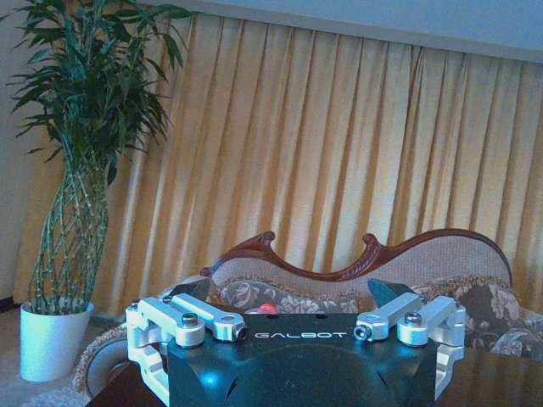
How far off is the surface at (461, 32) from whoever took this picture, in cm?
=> The camera is 209.5 centimetres from the surface at (461, 32).
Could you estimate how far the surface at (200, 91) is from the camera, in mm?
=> Close to 2441 millimetres.
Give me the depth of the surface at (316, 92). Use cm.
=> It's about 241.9 centimetres away.
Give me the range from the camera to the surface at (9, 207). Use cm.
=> Close to 229.3 centimetres.
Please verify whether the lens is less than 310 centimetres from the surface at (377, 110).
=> Yes.
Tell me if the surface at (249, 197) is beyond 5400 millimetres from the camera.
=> No.
